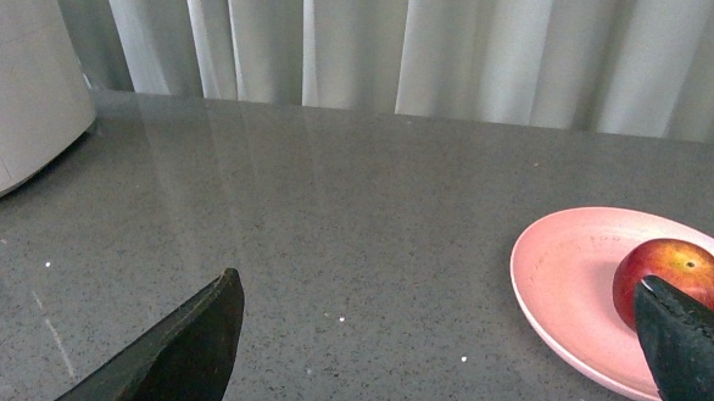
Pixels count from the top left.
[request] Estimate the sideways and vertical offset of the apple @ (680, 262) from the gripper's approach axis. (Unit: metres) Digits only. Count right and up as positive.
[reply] (0.210, -0.160)
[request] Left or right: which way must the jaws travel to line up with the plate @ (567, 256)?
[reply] right
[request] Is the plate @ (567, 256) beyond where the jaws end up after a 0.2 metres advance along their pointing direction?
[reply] yep
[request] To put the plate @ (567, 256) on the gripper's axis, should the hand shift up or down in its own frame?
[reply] down
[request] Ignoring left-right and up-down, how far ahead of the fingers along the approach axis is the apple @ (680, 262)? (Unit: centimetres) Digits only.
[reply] 20.8
